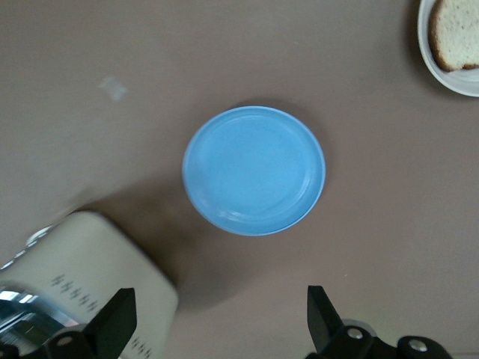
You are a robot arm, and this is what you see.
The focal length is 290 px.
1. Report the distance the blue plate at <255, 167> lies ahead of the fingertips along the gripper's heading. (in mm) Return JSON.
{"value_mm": 265}
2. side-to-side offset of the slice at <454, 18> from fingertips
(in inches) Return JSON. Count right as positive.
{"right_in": 10.0}
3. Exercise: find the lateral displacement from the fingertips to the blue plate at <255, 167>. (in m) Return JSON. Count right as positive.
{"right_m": 0.030}
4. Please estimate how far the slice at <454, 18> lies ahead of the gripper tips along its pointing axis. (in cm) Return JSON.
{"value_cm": 18.9}
